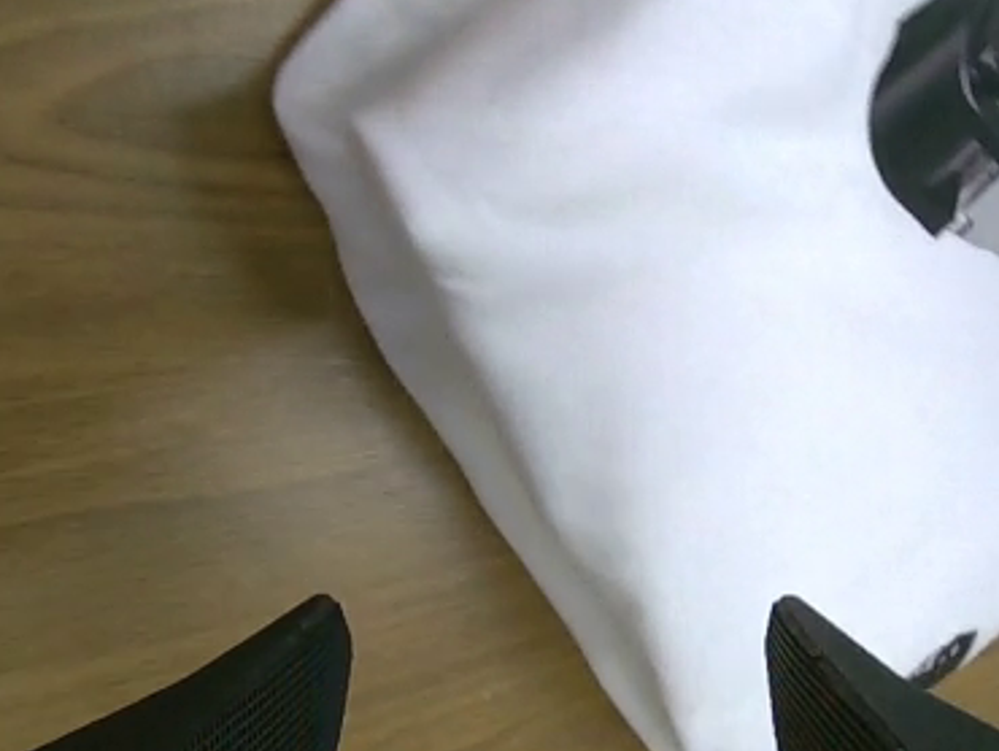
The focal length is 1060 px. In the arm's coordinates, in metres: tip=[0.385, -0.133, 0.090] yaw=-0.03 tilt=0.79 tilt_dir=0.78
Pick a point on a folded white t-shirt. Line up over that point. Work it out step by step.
Folded white t-shirt: pixel (670, 312)
Going straight down, the gripper lands at: (351, 484)
Error right in the picture ≈ 0.040 m
Error up in the picture ≈ 0.036 m
Picture right, in the arm's axes = (cos(yaw), sin(yaw)) = (cos(-0.03), sin(-0.03)) = (1.000, -0.030)
Picture up, in the arm's axes = (-sin(yaw), cos(yaw)) = (0.030, 1.000)
Move = error right × picture right + error up × picture up = 0.040 × (1.000, -0.030) + 0.036 × (0.030, 1.000) = (0.041, 0.035) m
Goal = tip + move = (0.385, -0.133) + (0.041, 0.035) = (0.426, -0.098) m
Distance to move = √(0.041² + 0.035²) = 0.054 m
Lined up to begin with (within 0.02 m)? 0.054 ≥ 0.02, so no
